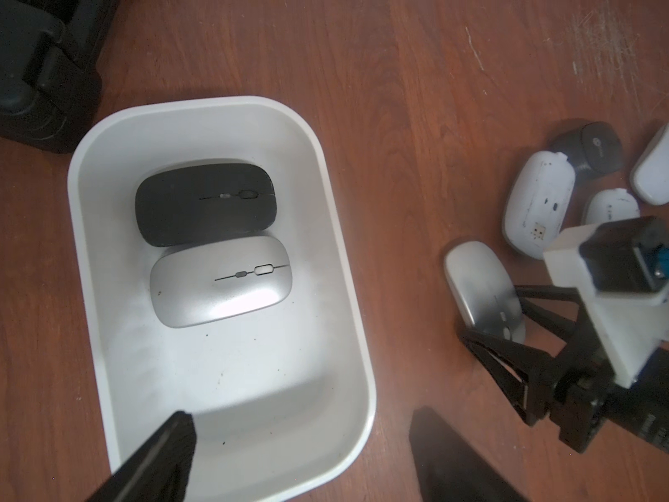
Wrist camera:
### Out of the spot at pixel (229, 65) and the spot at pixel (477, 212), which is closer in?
The spot at pixel (229, 65).

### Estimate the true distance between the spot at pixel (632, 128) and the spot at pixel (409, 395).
roughly 431 mm

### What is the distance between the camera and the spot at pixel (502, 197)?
Roughly 330 mm.

